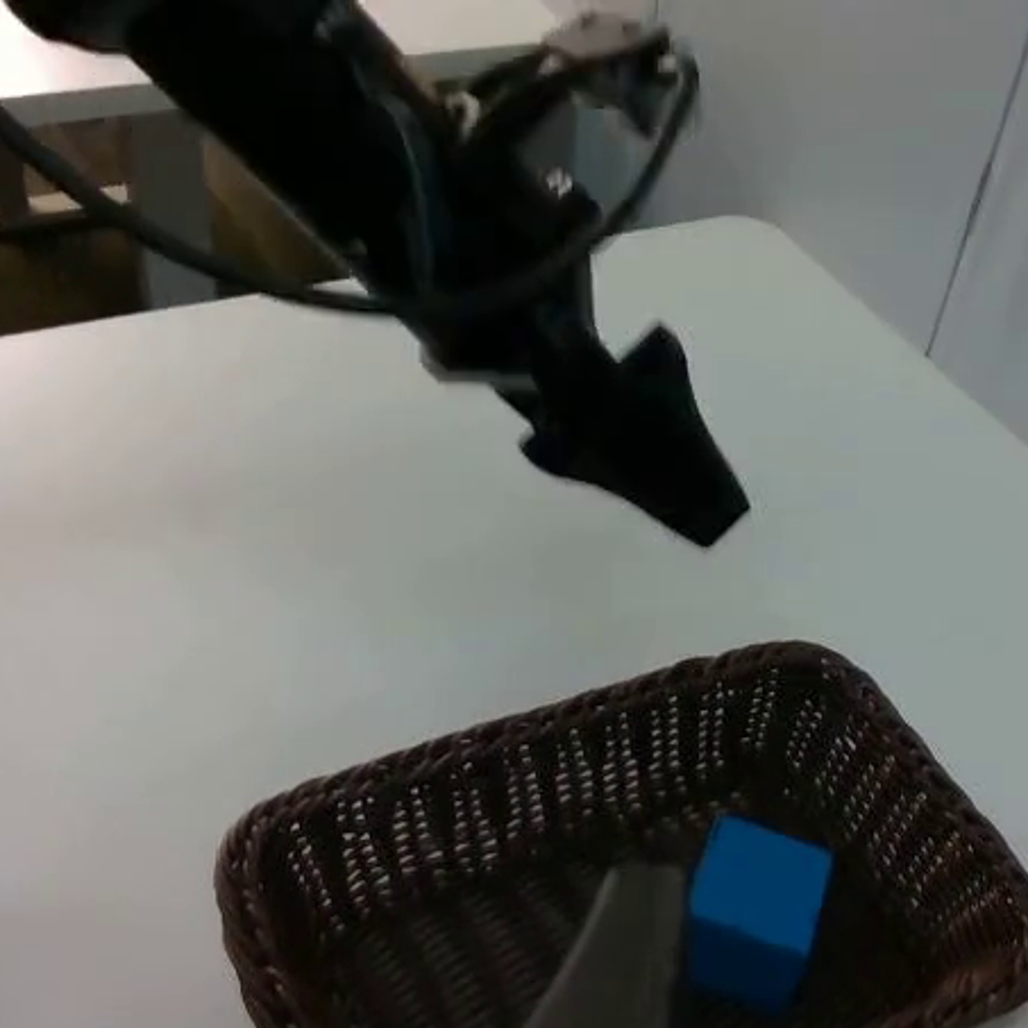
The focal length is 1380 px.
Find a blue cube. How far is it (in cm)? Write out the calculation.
Pixel: (759, 886)
Endpoints: (726, 994), (779, 832)
Apparent size = sqrt((779 - 726)^2 + (994 - 832)^2) = 170 px
Actual size: about 6.8 cm
Depth = focal length * actual size / apparent size = 1380 * 6.8 / 170 = 55.2 cm
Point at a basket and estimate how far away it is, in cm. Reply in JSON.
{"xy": [407, 897], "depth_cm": 57.8}
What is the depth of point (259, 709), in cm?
65.3
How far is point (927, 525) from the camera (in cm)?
84.0
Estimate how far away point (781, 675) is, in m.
0.638
